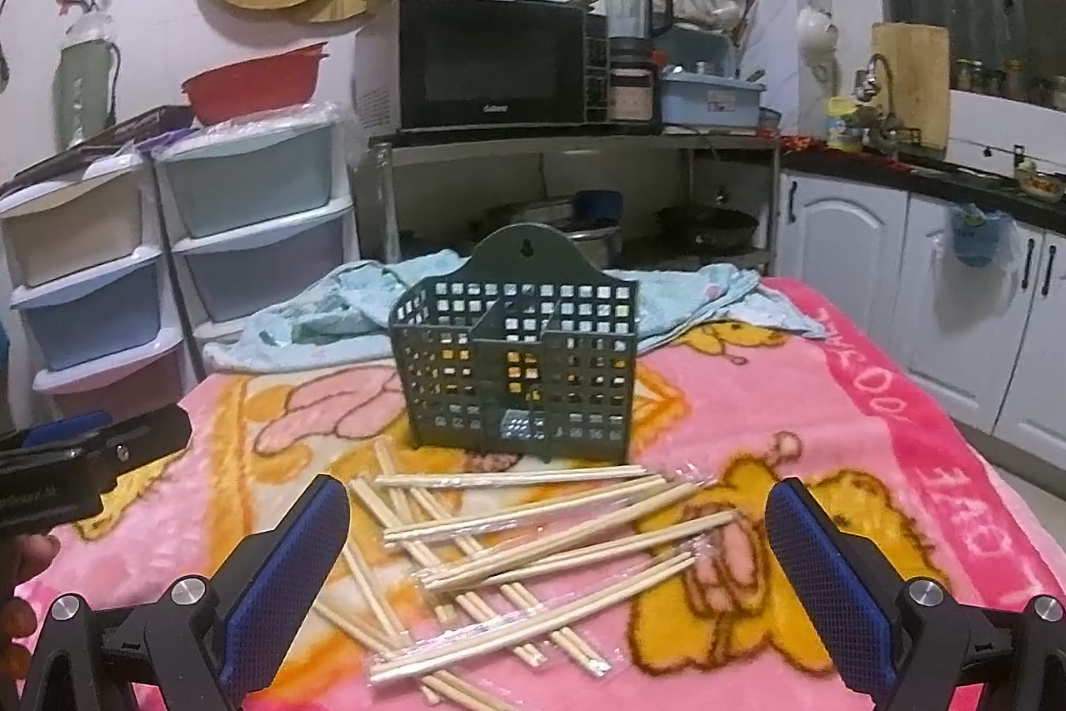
Distance of the dark green utensil basket from the lens? Use inches.
=> 14.6
what is distance of the basket stand pastel plastic drawers at <255, 228> to the camera
Use inches.
=> 29.0
